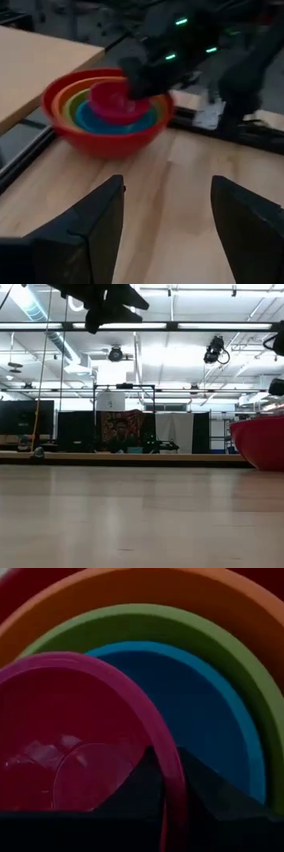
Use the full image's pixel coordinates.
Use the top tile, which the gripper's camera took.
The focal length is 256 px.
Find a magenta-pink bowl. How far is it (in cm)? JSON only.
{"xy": [114, 101], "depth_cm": 51.1}
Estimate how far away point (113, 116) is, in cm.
47.5
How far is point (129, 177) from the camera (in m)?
0.49
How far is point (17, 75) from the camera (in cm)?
69.2
